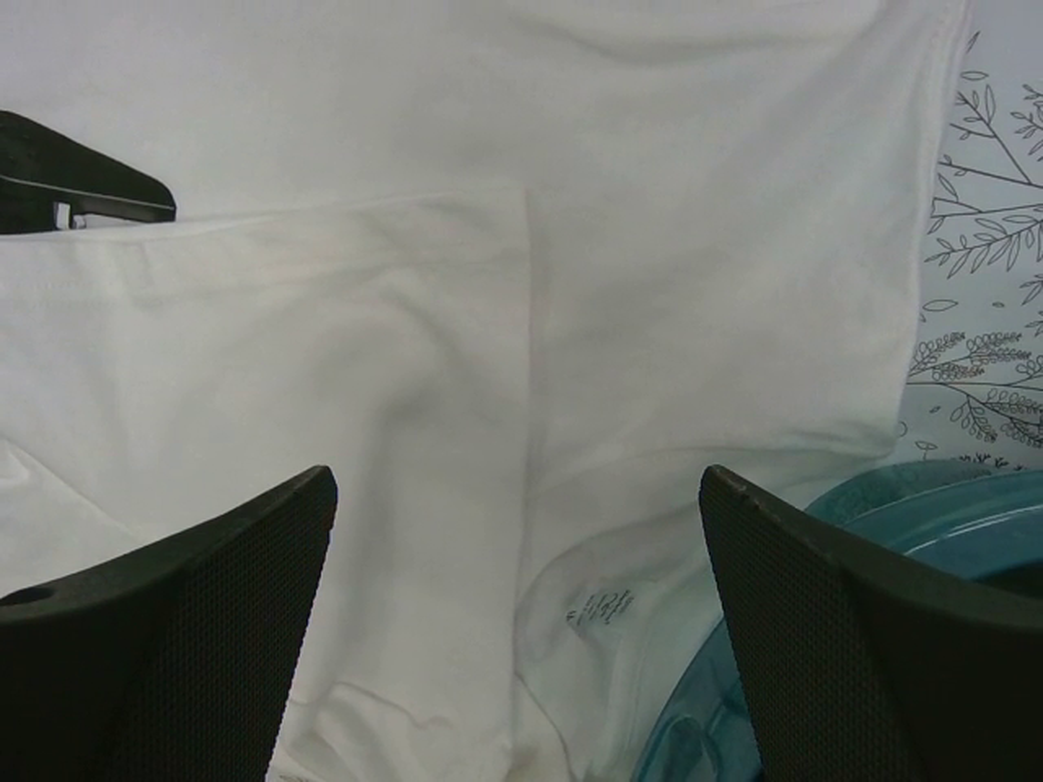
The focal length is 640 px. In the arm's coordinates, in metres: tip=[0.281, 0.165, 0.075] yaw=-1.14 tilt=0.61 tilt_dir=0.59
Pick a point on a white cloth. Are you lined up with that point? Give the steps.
White cloth: at (186, 365)
Spot straight below the gripper: (541, 405)
Error right in the image ≈ -0.123 m
Error up in the image ≈ 0.011 m
Image right, in the arm's axes = (cos(yaw), sin(yaw)) = (cos(-1.14), sin(-1.14)) = (0.418, -0.909)
Image up, in the arm's axes = (-sin(yaw), cos(yaw)) = (0.909, 0.418)
Move = error right × image right + error up × image up = -0.123 × (0.418, -0.909) + 0.011 × (0.909, 0.418) = (-0.041, 0.116) m
Goal = tip + move = (0.281, 0.165) + (-0.041, 0.116) = (0.240, 0.281) m
Distance to move = √((-0.041)² + 0.116²) = 0.123 m
Lined up (within 0.02 m)? 0.123 ≥ 0.02, so no
